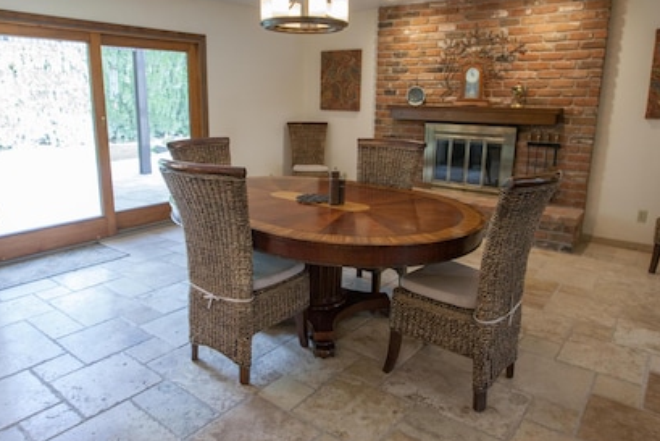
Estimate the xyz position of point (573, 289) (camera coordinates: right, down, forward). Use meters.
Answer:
(1.74, 0.50, 3.50)

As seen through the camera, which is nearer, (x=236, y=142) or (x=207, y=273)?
(x=207, y=273)

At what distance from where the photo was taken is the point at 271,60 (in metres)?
5.69

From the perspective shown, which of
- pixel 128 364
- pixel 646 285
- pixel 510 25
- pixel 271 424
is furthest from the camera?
pixel 510 25

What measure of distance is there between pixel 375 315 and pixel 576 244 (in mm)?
2492

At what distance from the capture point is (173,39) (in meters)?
4.56

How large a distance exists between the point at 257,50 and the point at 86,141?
7.54ft

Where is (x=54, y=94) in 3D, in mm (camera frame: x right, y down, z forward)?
(-2368, -1077, 3852)

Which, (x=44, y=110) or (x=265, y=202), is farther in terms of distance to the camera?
(x=44, y=110)

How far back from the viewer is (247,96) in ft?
17.9

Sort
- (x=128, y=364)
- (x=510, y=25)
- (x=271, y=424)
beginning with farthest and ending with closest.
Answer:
(x=510, y=25) → (x=128, y=364) → (x=271, y=424)

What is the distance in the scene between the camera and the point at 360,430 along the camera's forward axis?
194 cm

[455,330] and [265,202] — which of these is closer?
[455,330]

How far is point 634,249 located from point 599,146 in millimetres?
996

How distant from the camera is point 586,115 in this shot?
4437 mm

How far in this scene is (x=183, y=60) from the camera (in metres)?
4.79

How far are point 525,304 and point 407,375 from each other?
4.25 feet

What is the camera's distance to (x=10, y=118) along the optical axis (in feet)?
12.0

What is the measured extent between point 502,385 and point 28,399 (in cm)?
219

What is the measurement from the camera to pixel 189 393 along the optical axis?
6.99 feet

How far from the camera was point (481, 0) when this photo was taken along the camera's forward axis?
473 cm

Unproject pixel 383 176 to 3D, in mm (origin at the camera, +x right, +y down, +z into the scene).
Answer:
(376, -319, 3435)

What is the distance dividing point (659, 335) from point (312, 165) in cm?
394
